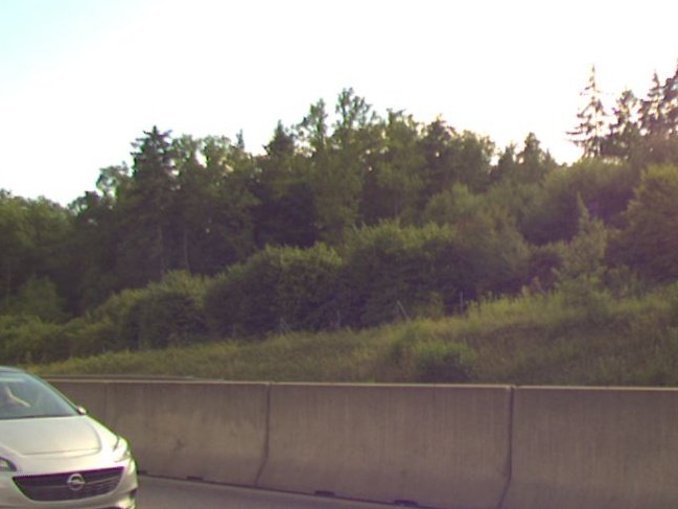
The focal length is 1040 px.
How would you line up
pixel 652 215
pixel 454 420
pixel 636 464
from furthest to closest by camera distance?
pixel 652 215
pixel 454 420
pixel 636 464

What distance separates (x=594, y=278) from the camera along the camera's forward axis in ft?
120

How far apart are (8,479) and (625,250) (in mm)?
38685

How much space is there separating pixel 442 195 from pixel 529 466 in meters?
68.1

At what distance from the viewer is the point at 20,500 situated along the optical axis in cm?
845

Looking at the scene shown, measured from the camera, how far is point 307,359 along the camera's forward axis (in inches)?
1763

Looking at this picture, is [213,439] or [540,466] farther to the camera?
[213,439]

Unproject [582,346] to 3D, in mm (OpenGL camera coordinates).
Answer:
(8328, -3040, -34857)

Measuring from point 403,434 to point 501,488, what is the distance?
134 cm

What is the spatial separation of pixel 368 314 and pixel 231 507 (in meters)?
42.6

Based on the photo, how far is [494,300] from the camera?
50337mm

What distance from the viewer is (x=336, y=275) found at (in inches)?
2208

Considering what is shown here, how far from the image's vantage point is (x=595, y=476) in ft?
28.4

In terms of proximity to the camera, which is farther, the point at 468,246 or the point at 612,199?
the point at 612,199

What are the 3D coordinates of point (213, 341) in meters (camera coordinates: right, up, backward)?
(-6.68, -4.65, -57.75)

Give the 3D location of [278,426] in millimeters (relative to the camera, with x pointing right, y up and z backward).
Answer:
(-666, -1890, -11766)

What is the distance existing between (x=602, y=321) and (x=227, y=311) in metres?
28.7

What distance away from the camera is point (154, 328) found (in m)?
63.2

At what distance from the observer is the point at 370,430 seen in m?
10.7

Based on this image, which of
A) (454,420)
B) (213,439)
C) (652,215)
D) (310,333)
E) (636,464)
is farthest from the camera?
(310,333)

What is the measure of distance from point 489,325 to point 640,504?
3196 cm

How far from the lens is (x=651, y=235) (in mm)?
42591

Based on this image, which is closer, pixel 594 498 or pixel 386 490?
pixel 594 498
